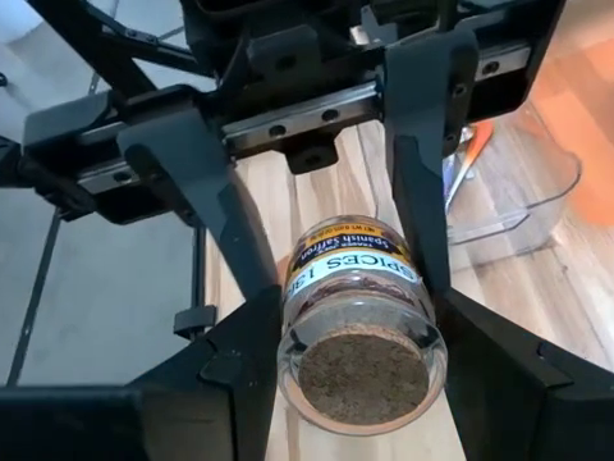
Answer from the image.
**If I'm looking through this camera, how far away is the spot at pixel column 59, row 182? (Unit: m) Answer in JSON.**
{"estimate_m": 0.148}

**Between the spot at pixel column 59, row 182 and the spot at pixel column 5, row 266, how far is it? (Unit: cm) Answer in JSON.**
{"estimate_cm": 261.8}

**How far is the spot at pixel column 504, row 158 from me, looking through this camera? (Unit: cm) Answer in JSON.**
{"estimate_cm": 46.4}

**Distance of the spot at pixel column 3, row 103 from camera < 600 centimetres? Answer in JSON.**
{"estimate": true}

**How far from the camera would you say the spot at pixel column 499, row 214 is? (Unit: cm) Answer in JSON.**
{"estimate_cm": 43.5}

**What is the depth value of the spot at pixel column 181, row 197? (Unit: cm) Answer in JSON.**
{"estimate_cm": 14.3}

